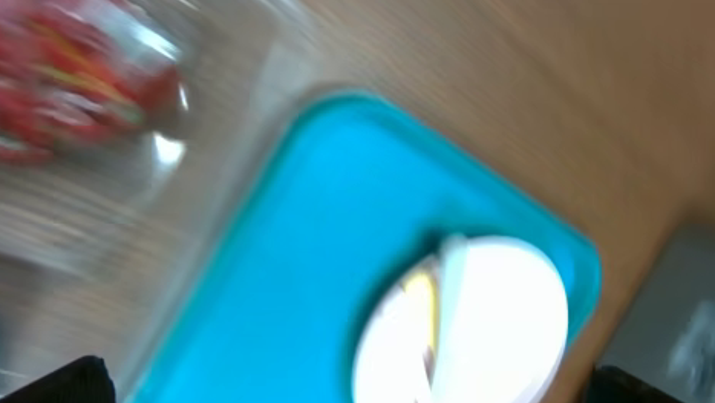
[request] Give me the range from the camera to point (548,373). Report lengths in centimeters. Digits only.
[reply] 41.6
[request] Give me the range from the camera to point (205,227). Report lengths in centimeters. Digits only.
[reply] 29.0
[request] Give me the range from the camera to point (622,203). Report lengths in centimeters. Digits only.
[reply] 42.8
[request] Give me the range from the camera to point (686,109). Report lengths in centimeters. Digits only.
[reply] 42.5
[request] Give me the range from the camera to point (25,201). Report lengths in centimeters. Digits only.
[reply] 24.9
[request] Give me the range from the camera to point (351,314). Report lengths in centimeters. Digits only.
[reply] 34.6
